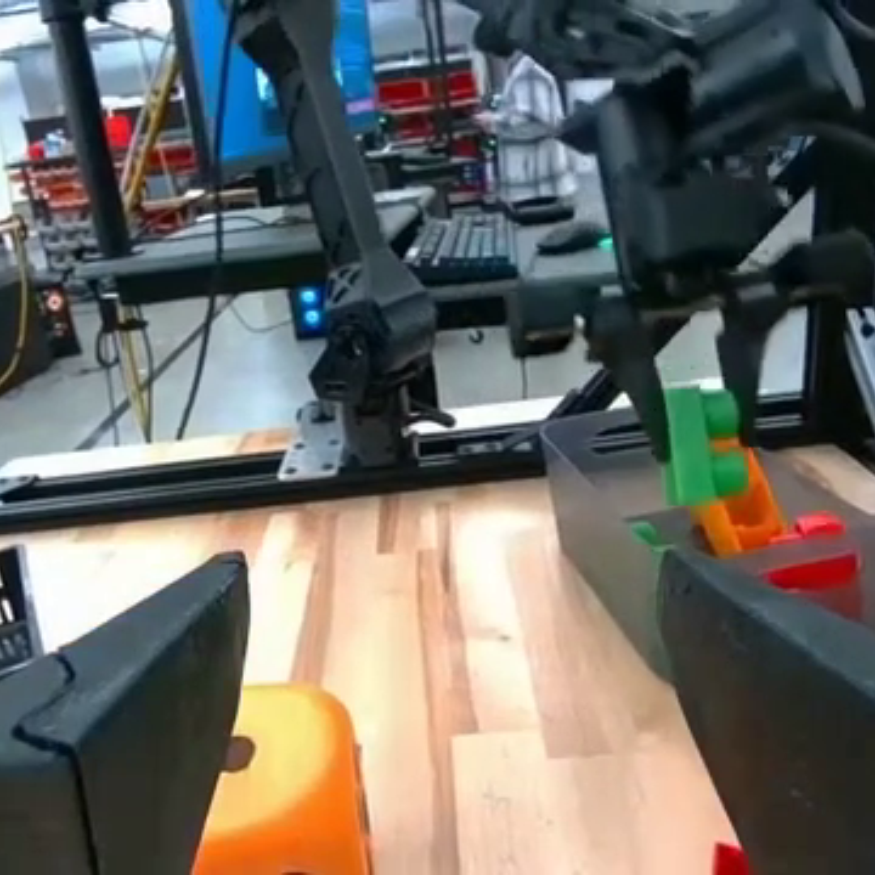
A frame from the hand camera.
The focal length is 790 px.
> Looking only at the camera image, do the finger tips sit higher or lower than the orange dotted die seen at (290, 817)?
higher
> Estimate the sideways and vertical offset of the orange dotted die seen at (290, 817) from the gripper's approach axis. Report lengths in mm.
41 mm left / 142 mm down
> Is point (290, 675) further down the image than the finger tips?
yes
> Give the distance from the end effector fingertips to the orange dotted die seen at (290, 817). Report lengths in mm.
177 mm
